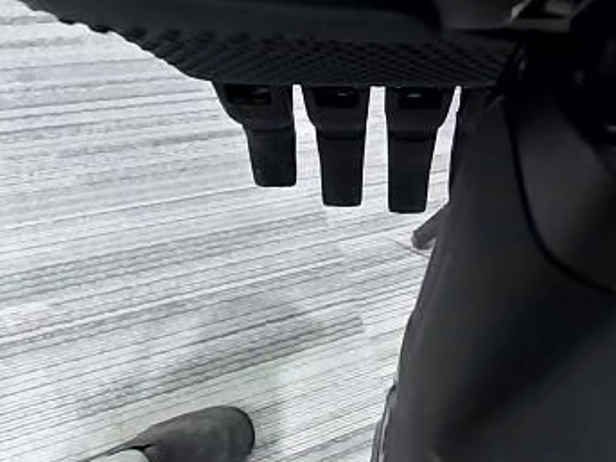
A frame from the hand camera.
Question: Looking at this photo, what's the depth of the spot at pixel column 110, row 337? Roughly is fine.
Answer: 553 millimeters

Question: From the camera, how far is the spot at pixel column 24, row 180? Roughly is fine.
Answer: 569 millimeters

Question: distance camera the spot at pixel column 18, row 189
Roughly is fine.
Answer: 567 millimeters

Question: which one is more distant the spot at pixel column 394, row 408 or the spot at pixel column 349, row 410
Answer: the spot at pixel column 349, row 410

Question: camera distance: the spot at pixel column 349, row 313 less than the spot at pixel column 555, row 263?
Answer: no

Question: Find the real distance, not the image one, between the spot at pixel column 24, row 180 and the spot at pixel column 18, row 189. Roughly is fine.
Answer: 10 millimeters

